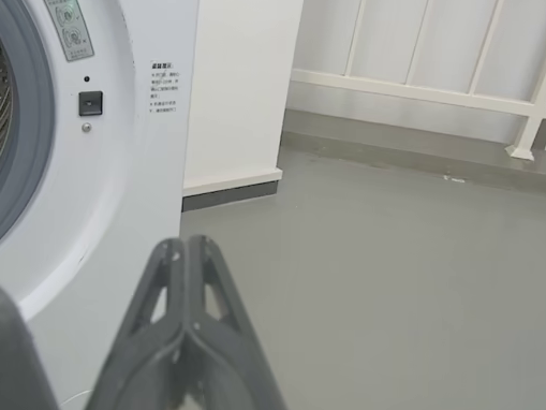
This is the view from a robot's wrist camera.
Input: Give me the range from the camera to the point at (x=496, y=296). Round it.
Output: Close to 121 centimeters.
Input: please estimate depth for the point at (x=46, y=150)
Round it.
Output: Maybe 46 centimeters.
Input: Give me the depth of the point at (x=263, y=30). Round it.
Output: 126 centimeters, roughly.
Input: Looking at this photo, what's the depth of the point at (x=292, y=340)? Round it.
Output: Somewhere near 97 centimeters.
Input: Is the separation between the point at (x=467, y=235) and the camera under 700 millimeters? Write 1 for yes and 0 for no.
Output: 0
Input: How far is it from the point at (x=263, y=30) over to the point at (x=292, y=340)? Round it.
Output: Roughly 72 centimeters in a straight line.
